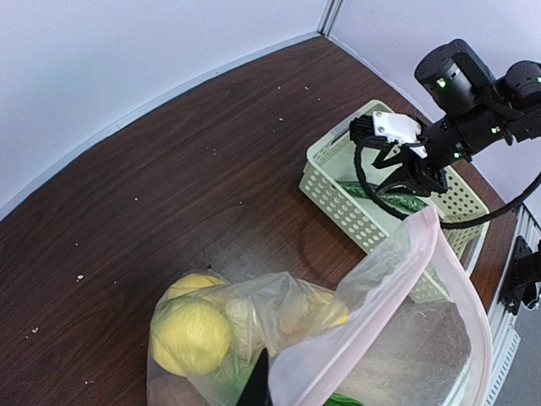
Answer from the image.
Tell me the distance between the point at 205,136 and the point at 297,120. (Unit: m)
0.169

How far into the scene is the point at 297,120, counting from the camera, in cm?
49.9

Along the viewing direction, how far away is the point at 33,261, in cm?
30.4

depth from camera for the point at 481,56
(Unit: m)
0.448

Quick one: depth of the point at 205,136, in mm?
444

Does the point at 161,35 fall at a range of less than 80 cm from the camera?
yes

